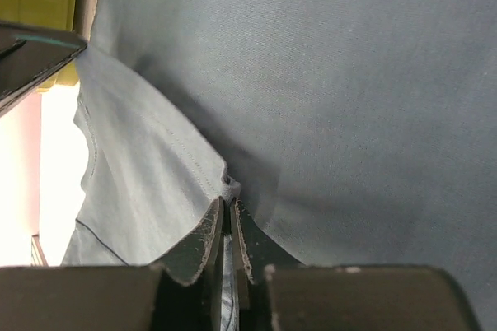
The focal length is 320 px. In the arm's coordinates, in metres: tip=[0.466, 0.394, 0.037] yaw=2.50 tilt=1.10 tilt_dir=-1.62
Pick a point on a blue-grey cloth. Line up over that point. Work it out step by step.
Blue-grey cloth: at (338, 82)
Going straight down, the gripper lands at: (227, 207)
Gap right in the picture ≈ 0.046 m
Gap up in the picture ≈ 0.052 m
Picture right, in the arm's axes = (cos(yaw), sin(yaw)) = (cos(2.50), sin(2.50)) = (-0.801, 0.598)
Picture up, in the arm's axes = (-sin(yaw), cos(yaw)) = (-0.598, -0.801)
Move = gap right × picture right + gap up × picture up = 0.046 × (-0.801, 0.598) + 0.052 × (-0.598, -0.801) = (-0.068, -0.014) m
New position = tip + move = (0.466, 0.394) + (-0.068, -0.014) = (0.398, 0.380) m
Distance to move = √((-0.068)² + (-0.014)²) = 0.069 m
Lined up before moving (within 0.02 m)? 0.069 ≥ 0.02, so no
